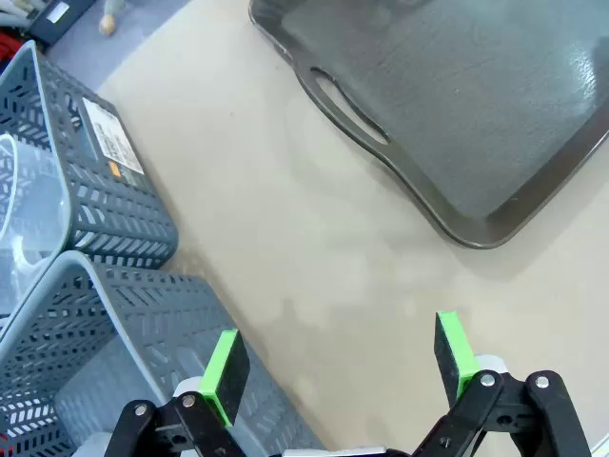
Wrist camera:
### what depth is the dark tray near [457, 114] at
About 23cm.

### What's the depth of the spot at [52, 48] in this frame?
About 177cm.

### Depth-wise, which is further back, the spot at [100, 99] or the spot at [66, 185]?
The spot at [100, 99].

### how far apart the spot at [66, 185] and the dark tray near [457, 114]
About 26cm.

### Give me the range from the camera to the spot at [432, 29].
About 24cm.

